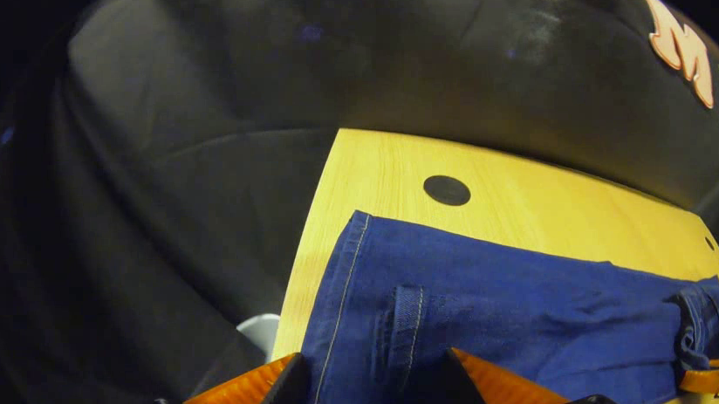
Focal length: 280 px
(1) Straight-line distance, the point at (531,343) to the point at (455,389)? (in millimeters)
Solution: ~76 millimeters
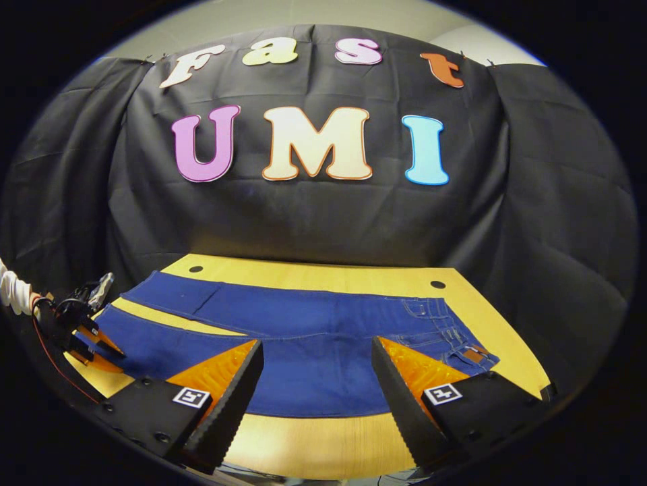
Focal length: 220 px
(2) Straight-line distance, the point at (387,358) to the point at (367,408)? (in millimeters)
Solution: ~211 millimeters
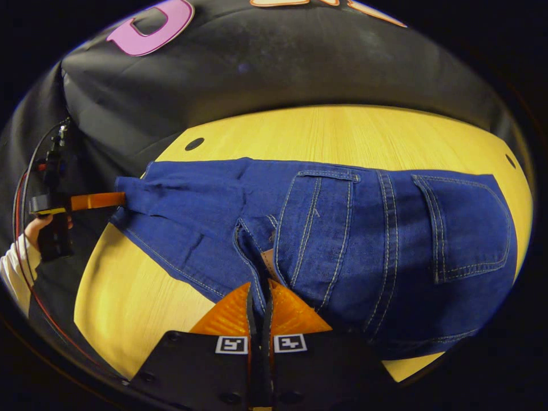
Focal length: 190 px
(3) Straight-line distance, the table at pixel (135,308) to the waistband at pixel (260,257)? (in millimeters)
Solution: ~200 millimeters
